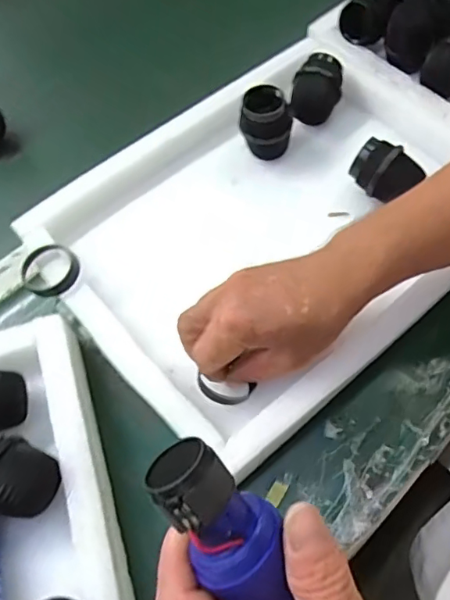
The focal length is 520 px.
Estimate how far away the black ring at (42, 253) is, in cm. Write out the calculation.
Endpoints: (20, 270), (80, 270)
Real size: about 4.7 cm
Apparent size = 80 - 20 = 60 px
Distance from the camera = focal length * real size / apparent size = 520 * 4.7 / 60 = 40.7 cm
